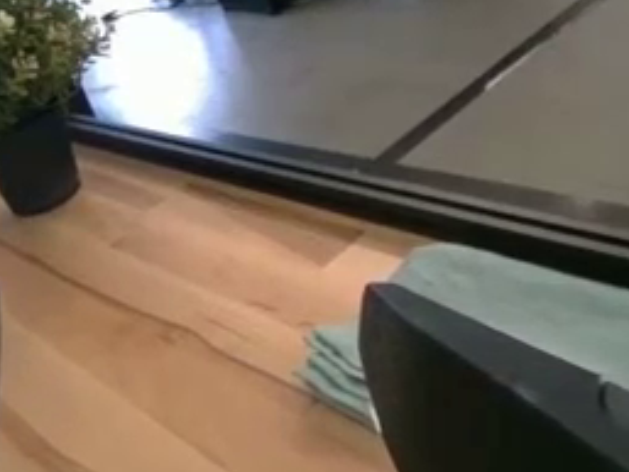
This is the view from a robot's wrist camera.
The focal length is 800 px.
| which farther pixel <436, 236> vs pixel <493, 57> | pixel <493, 57> |
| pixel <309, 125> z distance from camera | 7.5 feet |
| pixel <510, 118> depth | 6.9 feet |
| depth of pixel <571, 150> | 6.4 feet |
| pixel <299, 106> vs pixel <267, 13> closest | pixel <299, 106> |
